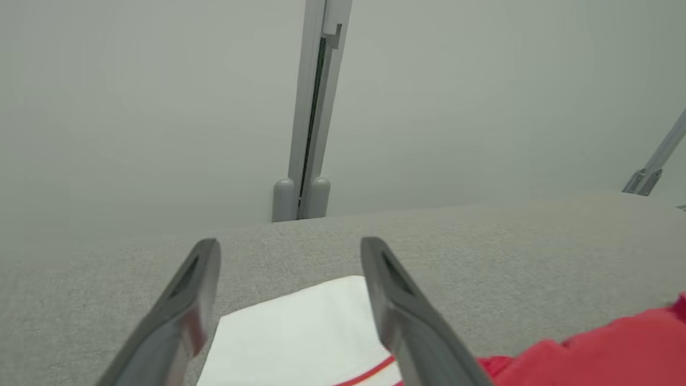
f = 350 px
Query: How much farther than pixel (x=384, y=310) is pixel (x=356, y=181) from the camera (cm)?
Result: It's 64.8 cm farther away.
Query: Is the camera closer to pixel (x=172, y=151) than to pixel (x=481, y=162)?
Result: Yes.
Query: I'm trying to figure out if pixel (x=247, y=143) or pixel (x=434, y=199) is closer to the camera. Which?
Result: Pixel (x=247, y=143), by the look of it.
Query: I'd like to know the distance between pixel (x=674, y=67) and pixel (x=384, y=310). (in cm)
Result: My estimate is 114.5 cm.
Query: Give me the direct distance from pixel (x=356, y=181) to pixel (x=247, y=143). (in cm)
Result: Just about 24.2 cm.
Query: Guess how far pixel (x=674, y=67) is from the lens. (in cm)
Result: I'd estimate 88.6 cm.
